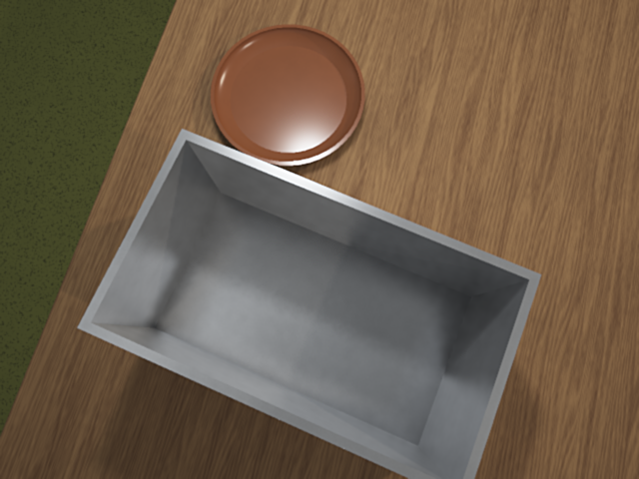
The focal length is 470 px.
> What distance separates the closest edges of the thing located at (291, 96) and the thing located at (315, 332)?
approximately 3.3 cm
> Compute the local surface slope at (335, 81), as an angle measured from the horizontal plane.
approximately 0°
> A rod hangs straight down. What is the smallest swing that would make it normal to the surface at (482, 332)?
approximately 90°
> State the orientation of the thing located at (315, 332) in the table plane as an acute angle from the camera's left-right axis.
approximately 23°
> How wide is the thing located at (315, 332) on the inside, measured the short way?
approximately 13.0 cm
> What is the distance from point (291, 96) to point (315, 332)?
approximately 22.1 cm
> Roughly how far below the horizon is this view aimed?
approximately 78°
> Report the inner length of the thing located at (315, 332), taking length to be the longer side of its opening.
approximately 23.7 cm
